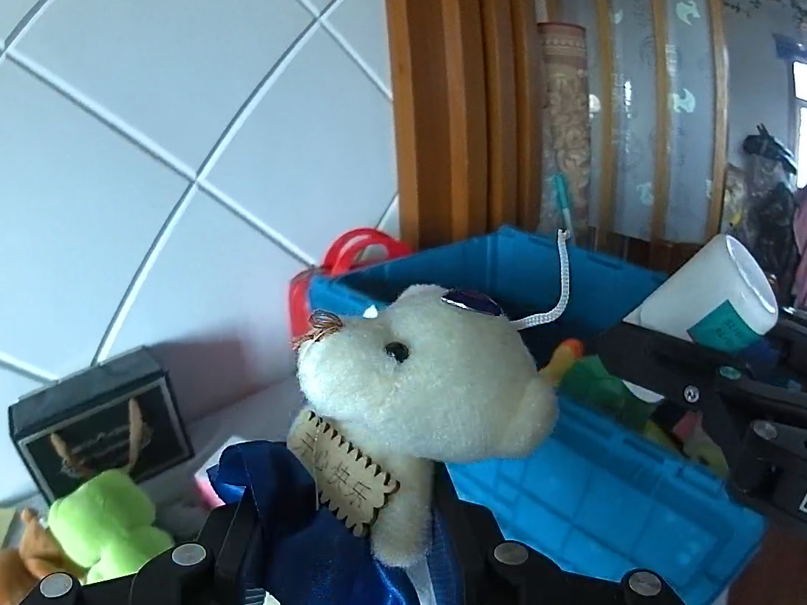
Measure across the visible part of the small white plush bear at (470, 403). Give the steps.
Real span ≈ 4.6 cm
Opposite edges: (354, 447), (541, 377)
Apparent span = sqrt((541 - 354)^2 + (447 - 377)^2) = 200 px
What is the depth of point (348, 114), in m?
0.87
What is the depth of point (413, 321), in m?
0.10
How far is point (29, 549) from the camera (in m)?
0.44
